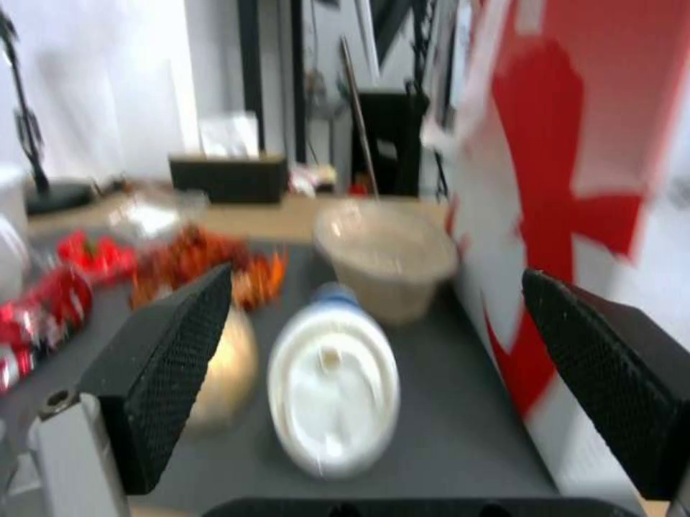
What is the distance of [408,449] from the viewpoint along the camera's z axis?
26.2cm

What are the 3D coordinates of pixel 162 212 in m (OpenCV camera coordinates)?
(-0.308, -0.057, 0.580)

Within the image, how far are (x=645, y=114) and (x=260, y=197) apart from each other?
0.667 m

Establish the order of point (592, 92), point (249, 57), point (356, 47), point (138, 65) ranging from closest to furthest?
point (592, 92)
point (138, 65)
point (249, 57)
point (356, 47)

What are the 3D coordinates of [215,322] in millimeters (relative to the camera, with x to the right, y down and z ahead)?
(-40, 15, 108)

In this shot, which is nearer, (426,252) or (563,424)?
(563,424)

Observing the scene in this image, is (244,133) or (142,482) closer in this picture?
(142,482)

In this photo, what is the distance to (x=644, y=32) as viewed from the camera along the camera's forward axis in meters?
0.161

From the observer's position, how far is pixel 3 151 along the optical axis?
0.877 metres

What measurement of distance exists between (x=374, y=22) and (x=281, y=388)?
1.180 metres

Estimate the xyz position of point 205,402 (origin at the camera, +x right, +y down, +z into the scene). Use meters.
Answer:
(-0.108, 0.083, 0.264)

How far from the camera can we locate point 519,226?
26.1 cm

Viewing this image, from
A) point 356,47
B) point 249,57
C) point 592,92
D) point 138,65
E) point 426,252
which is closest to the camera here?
point 592,92

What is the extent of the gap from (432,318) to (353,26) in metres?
2.386

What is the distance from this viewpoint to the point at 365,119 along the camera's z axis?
2.716m

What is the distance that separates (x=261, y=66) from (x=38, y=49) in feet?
1.670

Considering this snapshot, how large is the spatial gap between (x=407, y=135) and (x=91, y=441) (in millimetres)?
2331

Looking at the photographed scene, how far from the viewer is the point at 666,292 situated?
176mm

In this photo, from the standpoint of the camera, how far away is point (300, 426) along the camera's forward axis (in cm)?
22.8

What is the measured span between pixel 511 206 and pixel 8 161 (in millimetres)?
1179

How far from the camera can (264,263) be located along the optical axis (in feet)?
1.528

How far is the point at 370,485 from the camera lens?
239mm

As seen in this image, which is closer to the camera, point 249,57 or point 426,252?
point 426,252
